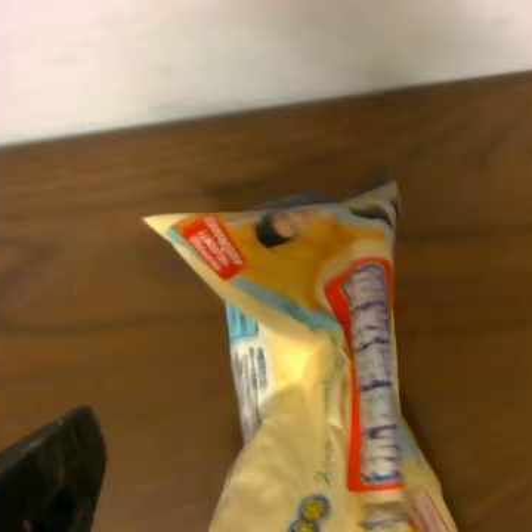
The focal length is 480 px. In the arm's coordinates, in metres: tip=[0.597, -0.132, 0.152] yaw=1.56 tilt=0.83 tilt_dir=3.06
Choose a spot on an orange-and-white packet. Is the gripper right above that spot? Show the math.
Orange-and-white packet: at (309, 353)
Going straight down, the gripper lands at: (307, 454)
Gap right in the picture ≈ -0.002 m
Gap up in the picture ≈ 0.038 m
Picture right, in the arm's axes = (cos(yaw), sin(yaw)) = (cos(1.56), sin(1.56)) = (0.011, 1.000)
Picture up, in the arm's axes = (-sin(yaw), cos(yaw)) = (-1.000, 0.011)
Move = gap right * picture right + gap up * picture up = -0.002 * (0.011, 1.000) + 0.038 * (-1.000, 0.011) = (-0.038, -0.002) m
Target = tip + move = (0.597, -0.132) + (-0.038, -0.002) = (0.559, -0.134) m
Distance to move = sqrt((-0.038)^2 + (-0.002)^2) = 0.038 m
Lined up (within 0.02 m)? 0.038 >= 0.02, so no
